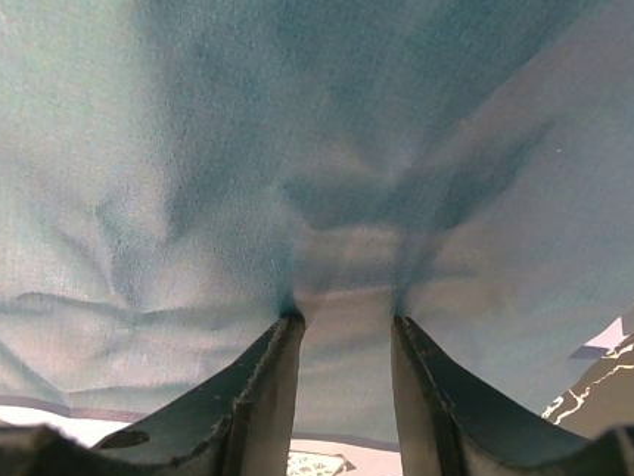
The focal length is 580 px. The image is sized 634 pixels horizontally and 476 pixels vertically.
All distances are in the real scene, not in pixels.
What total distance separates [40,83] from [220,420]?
0.207ft

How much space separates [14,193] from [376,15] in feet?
0.255

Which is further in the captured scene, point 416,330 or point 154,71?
point 416,330

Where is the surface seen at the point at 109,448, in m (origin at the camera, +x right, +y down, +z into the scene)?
(-0.025, 0.026, 0.071)

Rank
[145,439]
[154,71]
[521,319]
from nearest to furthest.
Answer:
[145,439], [154,71], [521,319]

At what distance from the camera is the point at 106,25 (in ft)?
0.301

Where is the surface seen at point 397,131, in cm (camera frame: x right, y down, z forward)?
(1.5, -2.0, 10.8)

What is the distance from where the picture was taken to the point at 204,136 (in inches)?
4.19

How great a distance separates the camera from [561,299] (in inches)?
5.72

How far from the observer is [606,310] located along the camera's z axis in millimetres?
151

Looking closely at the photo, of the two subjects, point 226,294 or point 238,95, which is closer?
point 238,95

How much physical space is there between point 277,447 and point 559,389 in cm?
10.6

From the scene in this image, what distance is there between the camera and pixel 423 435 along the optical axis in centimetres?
9.0

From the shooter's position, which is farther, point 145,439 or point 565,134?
point 565,134

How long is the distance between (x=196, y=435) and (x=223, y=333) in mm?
74

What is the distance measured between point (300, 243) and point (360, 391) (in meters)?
0.065

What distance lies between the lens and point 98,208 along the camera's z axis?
118 millimetres

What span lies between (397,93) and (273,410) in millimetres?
64

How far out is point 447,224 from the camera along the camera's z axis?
125 mm

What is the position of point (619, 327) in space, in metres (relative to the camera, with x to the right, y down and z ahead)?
(0.086, 0.026, 0.159)

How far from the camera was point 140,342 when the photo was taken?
151mm

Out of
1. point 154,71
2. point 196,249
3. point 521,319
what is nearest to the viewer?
point 154,71

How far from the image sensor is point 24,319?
14.6cm
